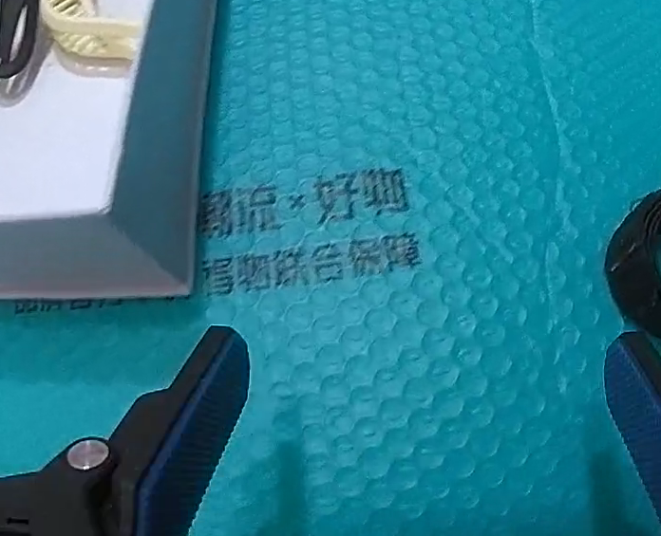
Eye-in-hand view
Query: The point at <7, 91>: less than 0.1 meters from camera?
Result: no
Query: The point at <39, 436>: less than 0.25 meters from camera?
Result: yes
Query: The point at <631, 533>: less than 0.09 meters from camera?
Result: no
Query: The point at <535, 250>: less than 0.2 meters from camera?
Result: yes
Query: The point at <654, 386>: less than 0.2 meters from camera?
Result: yes
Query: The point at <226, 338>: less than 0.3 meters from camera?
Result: yes
